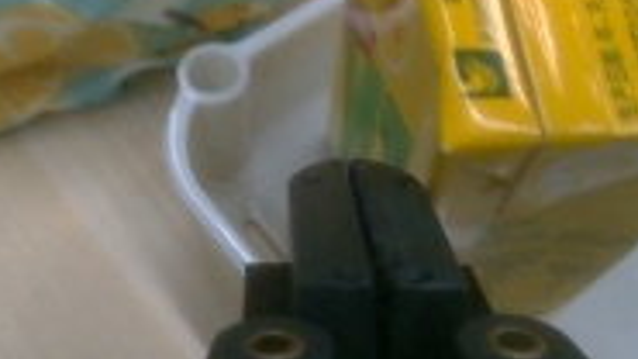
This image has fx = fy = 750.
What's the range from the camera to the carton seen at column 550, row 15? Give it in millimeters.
Its depth is about 97 millimeters.

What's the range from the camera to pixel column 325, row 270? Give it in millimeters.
Its depth is about 81 millimeters.

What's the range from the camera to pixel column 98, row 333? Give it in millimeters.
Its depth is about 180 millimeters.

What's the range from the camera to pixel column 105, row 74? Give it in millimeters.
Its depth is about 193 millimeters.

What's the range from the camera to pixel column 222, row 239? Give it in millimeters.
Its depth is about 154 millimeters.

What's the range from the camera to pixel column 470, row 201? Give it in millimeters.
Its depth is about 87 millimeters.

